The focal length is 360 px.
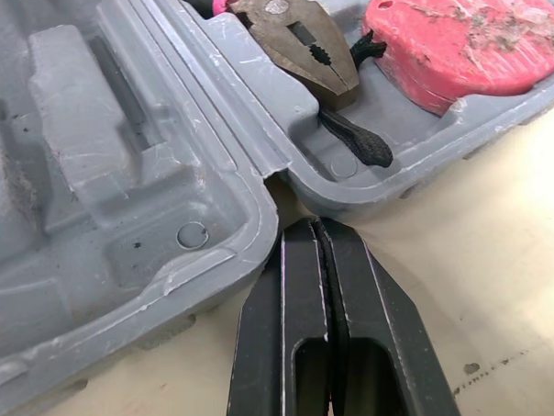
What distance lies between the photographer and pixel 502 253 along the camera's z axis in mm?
99

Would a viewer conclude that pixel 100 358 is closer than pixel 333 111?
Yes

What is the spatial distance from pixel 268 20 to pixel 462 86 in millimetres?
65

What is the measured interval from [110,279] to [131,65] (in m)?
0.068

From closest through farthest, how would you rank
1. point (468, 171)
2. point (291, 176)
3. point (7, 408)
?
point (7, 408), point (291, 176), point (468, 171)

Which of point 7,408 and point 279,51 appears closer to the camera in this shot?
point 7,408

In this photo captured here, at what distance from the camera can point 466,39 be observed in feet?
0.333

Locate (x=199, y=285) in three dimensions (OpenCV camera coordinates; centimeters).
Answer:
(-1.5, 1.5, 7.0)

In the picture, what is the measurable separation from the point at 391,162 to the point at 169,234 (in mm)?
59

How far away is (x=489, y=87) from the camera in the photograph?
0.096 meters

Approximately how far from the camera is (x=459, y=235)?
10.1cm

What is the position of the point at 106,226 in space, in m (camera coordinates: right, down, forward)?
(-0.044, 0.005, 0.093)

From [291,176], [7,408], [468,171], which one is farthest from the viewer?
[468,171]

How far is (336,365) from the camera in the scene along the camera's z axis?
0.197ft

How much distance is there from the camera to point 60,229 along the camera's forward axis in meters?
0.092

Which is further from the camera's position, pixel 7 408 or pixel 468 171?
pixel 468 171

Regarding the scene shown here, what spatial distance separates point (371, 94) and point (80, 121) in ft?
0.281

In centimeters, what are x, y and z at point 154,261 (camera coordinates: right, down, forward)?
(-3.0, 1.3, 8.9)

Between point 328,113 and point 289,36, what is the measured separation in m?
0.035

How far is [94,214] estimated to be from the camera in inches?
3.59

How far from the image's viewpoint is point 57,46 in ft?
0.372

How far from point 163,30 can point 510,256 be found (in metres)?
0.122

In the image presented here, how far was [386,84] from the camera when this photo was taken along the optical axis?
11.6cm
